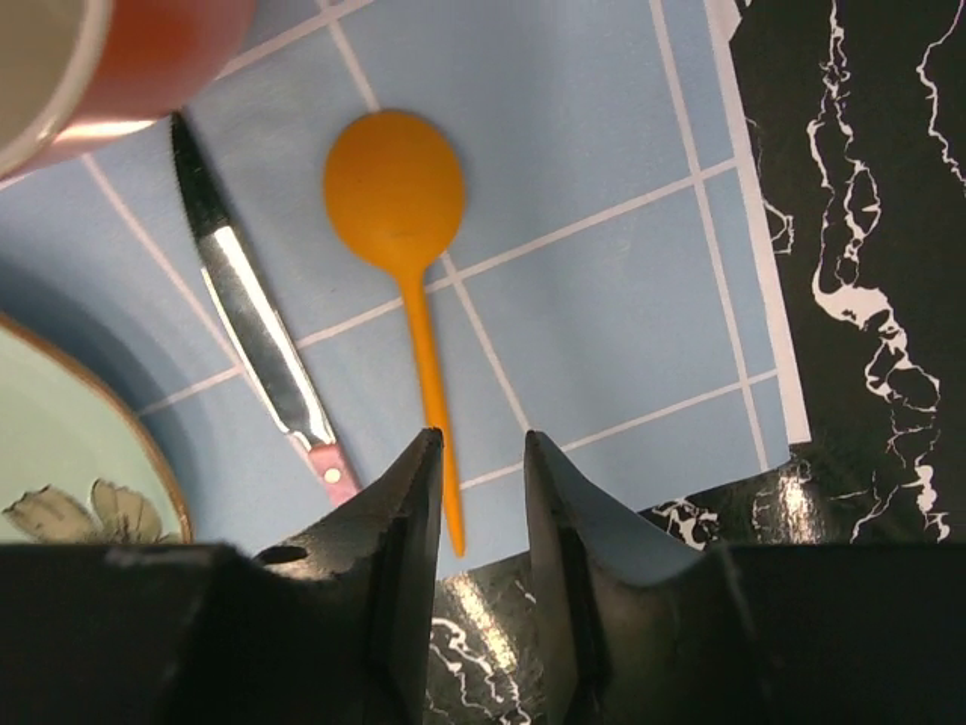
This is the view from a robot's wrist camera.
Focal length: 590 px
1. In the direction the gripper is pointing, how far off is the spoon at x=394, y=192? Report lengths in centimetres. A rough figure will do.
7 cm
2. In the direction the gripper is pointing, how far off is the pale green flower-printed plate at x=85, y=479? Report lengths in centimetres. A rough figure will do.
3 cm
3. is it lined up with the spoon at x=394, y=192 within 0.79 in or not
No
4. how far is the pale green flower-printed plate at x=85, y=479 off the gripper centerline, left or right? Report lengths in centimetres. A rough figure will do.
Left 15 cm
